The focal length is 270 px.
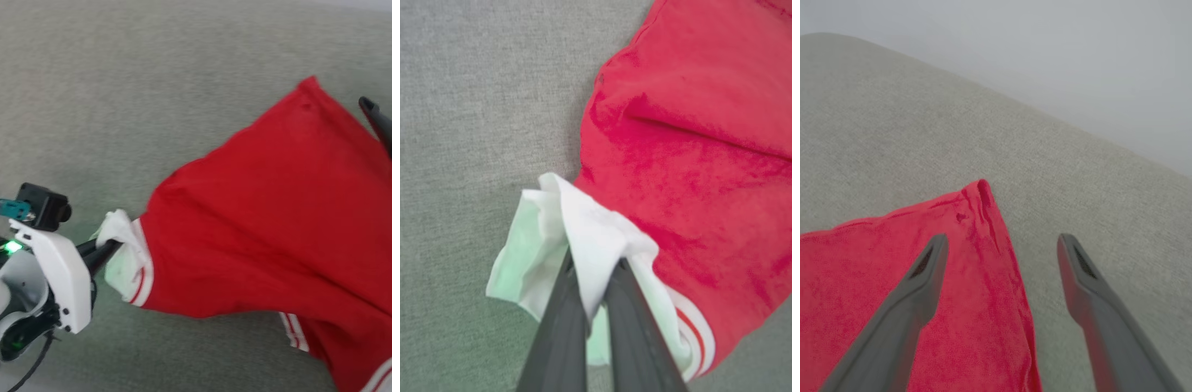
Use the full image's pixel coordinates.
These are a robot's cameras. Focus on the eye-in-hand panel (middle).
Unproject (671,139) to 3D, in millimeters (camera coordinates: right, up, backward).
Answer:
(42, 31, -146)

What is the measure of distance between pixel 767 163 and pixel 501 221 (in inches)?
5.86

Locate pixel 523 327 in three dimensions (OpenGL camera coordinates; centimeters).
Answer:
(-3.4, -6.2, -12.5)

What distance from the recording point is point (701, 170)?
5.68 inches

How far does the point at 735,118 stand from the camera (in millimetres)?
143

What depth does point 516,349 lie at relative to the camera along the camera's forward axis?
0.405 ft

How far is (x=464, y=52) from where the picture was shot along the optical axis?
142 millimetres

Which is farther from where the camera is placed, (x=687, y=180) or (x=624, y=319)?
(x=687, y=180)

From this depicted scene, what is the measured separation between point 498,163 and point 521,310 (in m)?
0.072

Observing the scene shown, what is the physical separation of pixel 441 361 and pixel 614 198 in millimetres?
108

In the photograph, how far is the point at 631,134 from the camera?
140 millimetres

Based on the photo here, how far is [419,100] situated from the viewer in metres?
0.132

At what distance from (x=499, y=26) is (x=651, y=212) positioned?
13.7cm

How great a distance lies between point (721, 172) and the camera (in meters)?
0.146

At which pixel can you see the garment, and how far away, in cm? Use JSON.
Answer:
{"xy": [739, 163], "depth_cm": 14.8}

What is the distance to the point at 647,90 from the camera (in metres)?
0.130

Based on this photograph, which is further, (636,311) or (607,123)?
(607,123)
